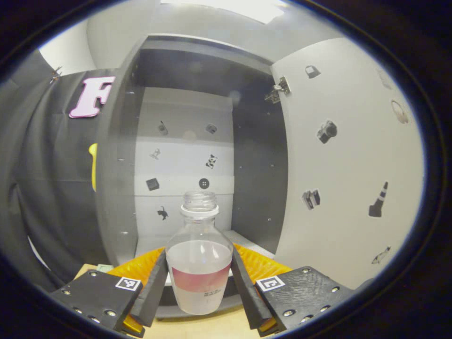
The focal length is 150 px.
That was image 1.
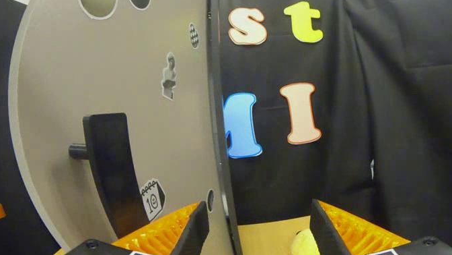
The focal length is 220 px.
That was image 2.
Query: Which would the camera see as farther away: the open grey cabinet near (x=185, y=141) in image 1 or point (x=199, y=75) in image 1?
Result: open grey cabinet near (x=185, y=141) in image 1
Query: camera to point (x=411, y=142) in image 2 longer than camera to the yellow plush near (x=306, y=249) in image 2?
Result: Yes.
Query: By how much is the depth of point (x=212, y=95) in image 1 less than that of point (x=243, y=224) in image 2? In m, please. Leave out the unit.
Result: 0.309
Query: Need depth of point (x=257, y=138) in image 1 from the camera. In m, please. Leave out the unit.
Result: 0.488
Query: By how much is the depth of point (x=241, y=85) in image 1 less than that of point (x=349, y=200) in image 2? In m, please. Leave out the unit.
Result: 0.421
